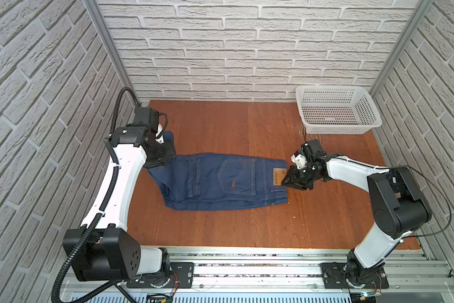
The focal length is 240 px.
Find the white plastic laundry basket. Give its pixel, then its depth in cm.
(325, 109), 123.0 cm
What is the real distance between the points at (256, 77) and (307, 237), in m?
0.725
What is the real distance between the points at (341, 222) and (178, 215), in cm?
59.5
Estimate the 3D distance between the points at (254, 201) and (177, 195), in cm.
29.3
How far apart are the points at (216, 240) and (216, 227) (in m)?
0.046
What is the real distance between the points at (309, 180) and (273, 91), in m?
0.550
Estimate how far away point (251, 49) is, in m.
1.048
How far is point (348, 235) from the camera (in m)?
0.846
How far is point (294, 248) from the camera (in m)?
0.818
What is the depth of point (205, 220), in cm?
87.6
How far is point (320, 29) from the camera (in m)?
0.970
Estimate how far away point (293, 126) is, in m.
1.164
